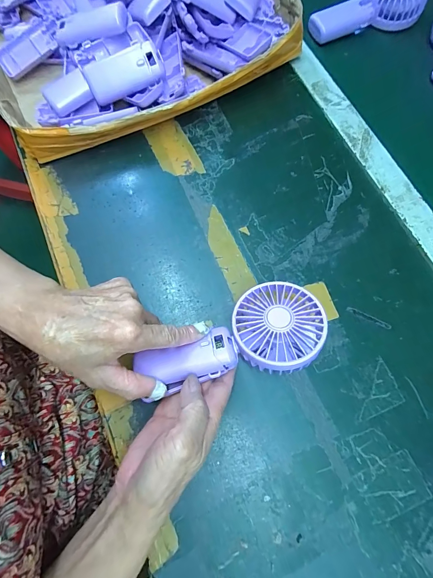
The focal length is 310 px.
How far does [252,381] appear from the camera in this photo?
323mm

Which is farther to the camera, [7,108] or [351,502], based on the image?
[7,108]

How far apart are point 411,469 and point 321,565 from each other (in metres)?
0.119

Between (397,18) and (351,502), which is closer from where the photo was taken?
(351,502)

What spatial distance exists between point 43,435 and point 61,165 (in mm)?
316

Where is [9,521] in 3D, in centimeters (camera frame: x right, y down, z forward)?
(-13.6, 15.2, 21.5)

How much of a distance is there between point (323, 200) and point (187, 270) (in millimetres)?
193

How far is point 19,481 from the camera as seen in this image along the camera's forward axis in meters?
0.232

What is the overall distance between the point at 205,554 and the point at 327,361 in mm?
206

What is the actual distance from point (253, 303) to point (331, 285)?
108 millimetres

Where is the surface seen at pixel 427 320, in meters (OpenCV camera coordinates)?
(0.235, 0.035, 0.341)

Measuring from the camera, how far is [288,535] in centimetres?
28.8

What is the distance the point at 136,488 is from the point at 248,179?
34.1cm

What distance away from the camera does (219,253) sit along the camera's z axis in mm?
364

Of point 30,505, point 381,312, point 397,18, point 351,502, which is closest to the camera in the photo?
point 30,505

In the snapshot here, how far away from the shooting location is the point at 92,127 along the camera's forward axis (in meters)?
0.361

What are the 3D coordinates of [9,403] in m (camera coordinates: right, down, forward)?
(-0.157, 0.086, 0.245)

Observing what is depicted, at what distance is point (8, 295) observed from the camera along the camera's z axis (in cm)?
24.2

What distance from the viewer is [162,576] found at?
0.279 m

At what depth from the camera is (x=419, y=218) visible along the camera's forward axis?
0.372 metres

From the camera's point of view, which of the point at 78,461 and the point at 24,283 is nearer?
the point at 24,283

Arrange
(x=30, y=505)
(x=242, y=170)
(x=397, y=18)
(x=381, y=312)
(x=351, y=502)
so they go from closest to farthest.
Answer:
1. (x=30, y=505)
2. (x=351, y=502)
3. (x=381, y=312)
4. (x=242, y=170)
5. (x=397, y=18)

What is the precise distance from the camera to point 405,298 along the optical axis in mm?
349
